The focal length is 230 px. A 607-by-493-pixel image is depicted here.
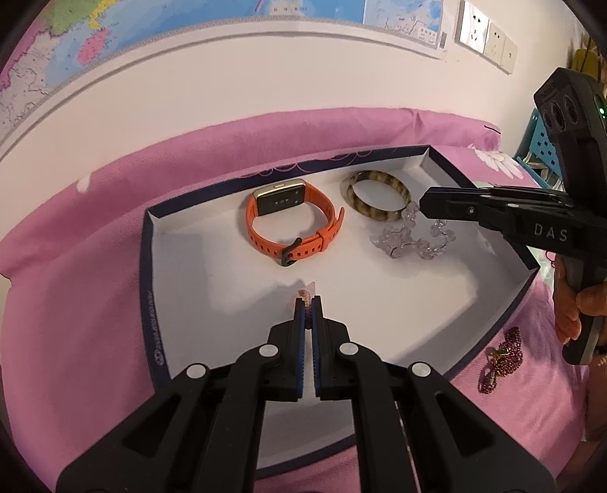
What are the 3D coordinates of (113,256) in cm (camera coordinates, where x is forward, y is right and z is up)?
(14.5, -16.0, -1.0)

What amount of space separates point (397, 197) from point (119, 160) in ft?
0.944

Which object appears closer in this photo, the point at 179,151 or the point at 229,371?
the point at 229,371

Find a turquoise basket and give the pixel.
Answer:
(538,148)

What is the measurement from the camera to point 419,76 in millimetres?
240

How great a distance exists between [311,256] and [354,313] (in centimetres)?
5.0

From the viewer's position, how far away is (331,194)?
20.2 centimetres

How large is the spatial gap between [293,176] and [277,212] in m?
0.033

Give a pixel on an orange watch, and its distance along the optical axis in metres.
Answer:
(292, 224), 0.181 metres

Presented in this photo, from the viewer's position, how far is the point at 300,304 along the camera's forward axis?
115 mm

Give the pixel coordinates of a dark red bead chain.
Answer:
[500,357]

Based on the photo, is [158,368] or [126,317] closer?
[158,368]

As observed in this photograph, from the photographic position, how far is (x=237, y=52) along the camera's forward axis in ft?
0.516

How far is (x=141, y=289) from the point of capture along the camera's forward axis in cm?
11.2

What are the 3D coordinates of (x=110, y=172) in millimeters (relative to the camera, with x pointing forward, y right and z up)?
(170, -203, 75)

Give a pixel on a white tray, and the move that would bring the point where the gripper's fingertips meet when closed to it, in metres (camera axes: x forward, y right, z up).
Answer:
(212, 273), offset (0.021, -0.064, 0.015)

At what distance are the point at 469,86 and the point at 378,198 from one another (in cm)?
34.7

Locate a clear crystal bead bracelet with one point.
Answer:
(413,237)

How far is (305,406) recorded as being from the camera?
4.20 inches

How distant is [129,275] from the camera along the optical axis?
142 millimetres

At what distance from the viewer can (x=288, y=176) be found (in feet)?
0.613

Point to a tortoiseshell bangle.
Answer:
(375, 193)

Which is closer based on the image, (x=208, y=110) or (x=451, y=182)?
(x=208, y=110)
